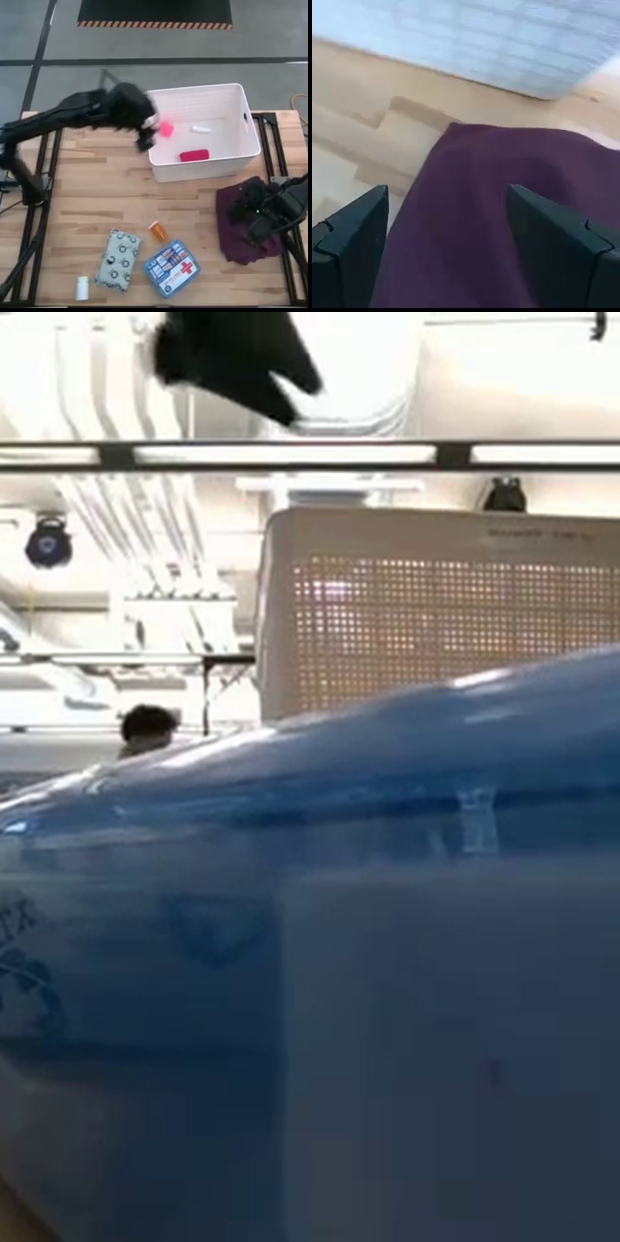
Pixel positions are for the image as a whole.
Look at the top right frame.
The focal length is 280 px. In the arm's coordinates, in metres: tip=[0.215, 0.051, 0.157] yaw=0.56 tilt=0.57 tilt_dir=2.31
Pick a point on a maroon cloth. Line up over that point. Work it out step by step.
Maroon cloth: pixel (462, 205)
Spot straight below the gripper: (459, 207)
Gap right in the image ≈ 0.002 m
Gap up in the image ≈ 0.001 m
Image right, in the arm's axes = (cos(yaw), sin(yaw)) = (cos(0.56), sin(0.56)) = (0.847, 0.531)
Image up, in the arm's axes = (-sin(yaw), cos(yaw)) = (-0.531, 0.847)
Move = gap right × image right + gap up × image up = 0.002 × (0.847, 0.531) + 0.001 × (-0.531, 0.847) = (0.001, 0.002) m
Goal = tip + move = (0.215, 0.051) + (0.001, 0.002) = (0.216, 0.053) m
Length of the move = √(0.001² + 0.002²) = 0.002 m
Lined up before the move (within 0.02 m)? 0.002 < 0.02, so yes
